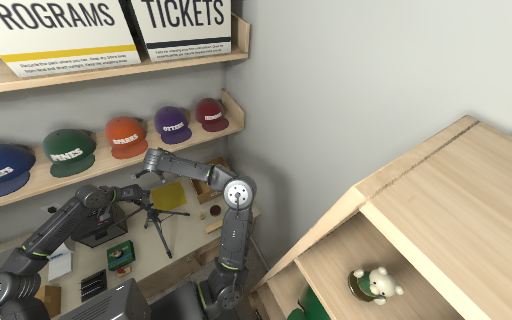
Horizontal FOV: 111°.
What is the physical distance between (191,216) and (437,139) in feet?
4.392

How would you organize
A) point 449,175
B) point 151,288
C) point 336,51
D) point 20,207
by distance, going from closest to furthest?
point 449,175 → point 336,51 → point 20,207 → point 151,288

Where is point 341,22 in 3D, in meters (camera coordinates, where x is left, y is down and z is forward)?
(-0.198, -0.318, 0.415)

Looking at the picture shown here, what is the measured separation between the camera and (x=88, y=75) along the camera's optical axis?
53.8cm

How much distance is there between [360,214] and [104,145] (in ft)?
3.598

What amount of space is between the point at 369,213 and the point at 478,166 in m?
0.169

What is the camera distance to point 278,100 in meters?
0.719

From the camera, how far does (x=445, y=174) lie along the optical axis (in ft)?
0.656

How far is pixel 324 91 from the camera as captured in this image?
20.44 inches

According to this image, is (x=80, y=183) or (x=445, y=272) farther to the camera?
(x=80, y=183)

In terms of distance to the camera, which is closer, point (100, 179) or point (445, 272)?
point (445, 272)

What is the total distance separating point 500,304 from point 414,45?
38.3 centimetres

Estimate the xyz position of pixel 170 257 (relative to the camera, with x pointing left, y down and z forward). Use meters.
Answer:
(0.526, 0.600, 1.104)

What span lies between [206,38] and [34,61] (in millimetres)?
479

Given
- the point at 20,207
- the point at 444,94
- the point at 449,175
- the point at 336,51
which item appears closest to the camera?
the point at 449,175

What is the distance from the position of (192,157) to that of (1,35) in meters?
1.031

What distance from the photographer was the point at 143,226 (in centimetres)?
121.6

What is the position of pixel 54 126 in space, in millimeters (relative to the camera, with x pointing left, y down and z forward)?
(913, -152, 813)

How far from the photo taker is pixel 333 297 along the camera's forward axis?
0.325m

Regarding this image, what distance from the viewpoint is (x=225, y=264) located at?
52.4 cm

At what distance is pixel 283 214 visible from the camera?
1.054 m

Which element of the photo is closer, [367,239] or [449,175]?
[449,175]

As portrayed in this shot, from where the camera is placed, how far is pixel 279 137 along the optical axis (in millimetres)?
806
